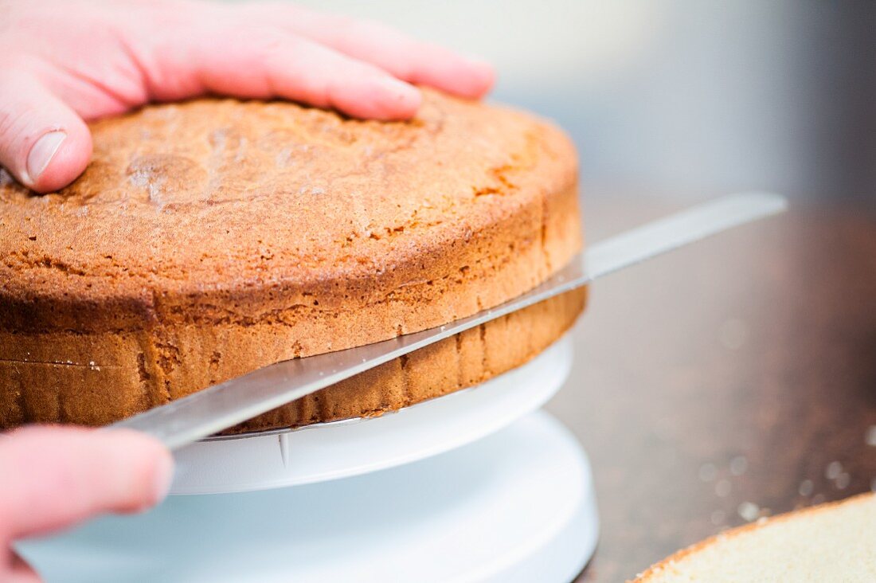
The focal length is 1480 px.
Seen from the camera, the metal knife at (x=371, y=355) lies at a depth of 19.8 in.
